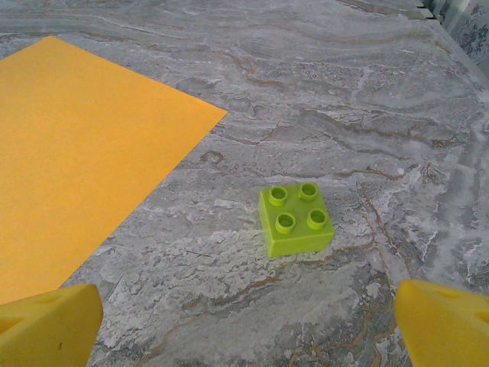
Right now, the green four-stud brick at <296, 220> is 0.06 metres from the gripper tips.
